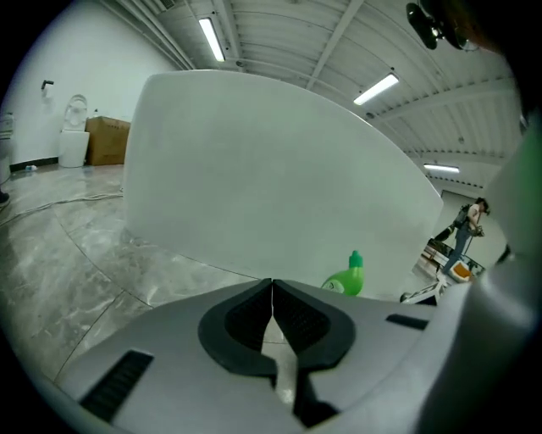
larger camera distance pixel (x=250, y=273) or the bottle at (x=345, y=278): pixel (x=250, y=273)
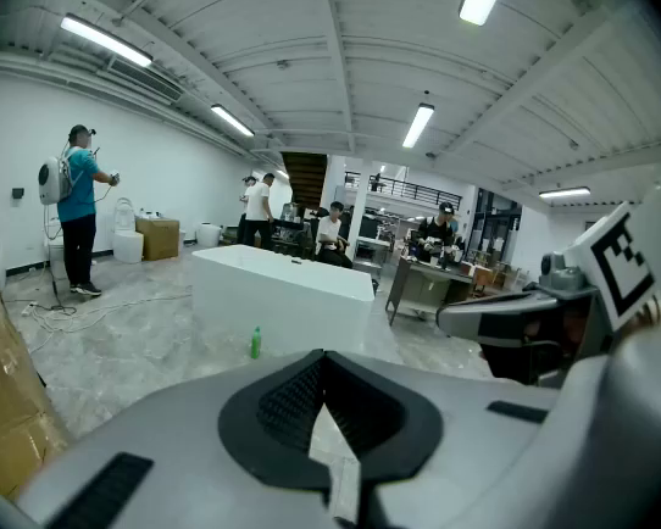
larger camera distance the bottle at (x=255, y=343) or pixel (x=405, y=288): pixel (x=405, y=288)
